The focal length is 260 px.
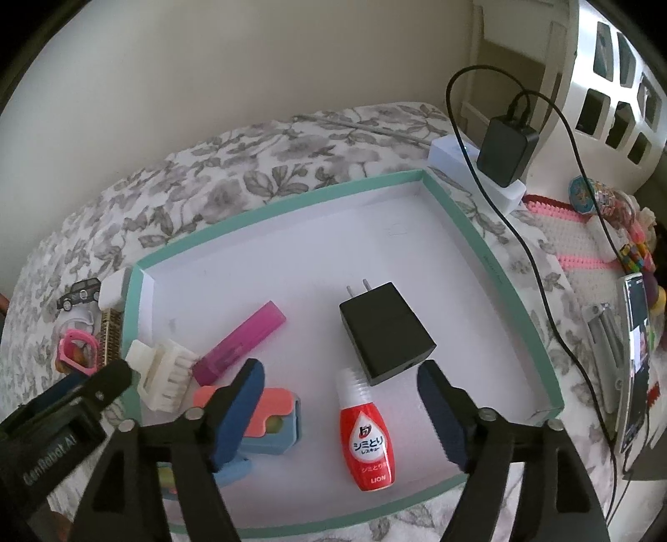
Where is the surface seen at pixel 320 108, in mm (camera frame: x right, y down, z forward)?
(-32, -338, 378)

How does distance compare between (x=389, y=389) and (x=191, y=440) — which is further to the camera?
(x=389, y=389)

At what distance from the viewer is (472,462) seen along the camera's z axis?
0.055m

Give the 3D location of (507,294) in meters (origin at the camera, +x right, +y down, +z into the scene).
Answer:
(0.123, 0.000, 0.157)

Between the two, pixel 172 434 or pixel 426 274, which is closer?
pixel 172 434

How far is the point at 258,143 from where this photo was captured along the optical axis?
31.1 cm

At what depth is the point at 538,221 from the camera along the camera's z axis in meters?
0.226

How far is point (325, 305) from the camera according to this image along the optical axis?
0.186m

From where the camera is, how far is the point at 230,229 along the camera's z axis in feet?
0.673

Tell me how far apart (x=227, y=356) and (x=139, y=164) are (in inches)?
19.85

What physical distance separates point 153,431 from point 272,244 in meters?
0.179

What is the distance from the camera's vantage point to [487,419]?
0.215 ft

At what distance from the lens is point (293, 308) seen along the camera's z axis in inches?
7.35

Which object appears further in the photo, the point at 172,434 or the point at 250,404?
the point at 250,404

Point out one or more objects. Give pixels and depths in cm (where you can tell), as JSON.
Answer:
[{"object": "black charger", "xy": [505, 146], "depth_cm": 16.8}, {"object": "pink case", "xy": [241, 341], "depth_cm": 16.7}, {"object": "white brush", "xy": [160, 370], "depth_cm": 13.8}, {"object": "black plug adapter", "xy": [385, 333], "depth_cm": 14.3}, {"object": "white power strip", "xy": [454, 156], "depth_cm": 22.8}, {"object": "phone", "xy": [635, 355]}]

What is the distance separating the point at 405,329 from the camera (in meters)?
0.143

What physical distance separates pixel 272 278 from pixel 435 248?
0.447 feet

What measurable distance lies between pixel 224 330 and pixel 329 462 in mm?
122
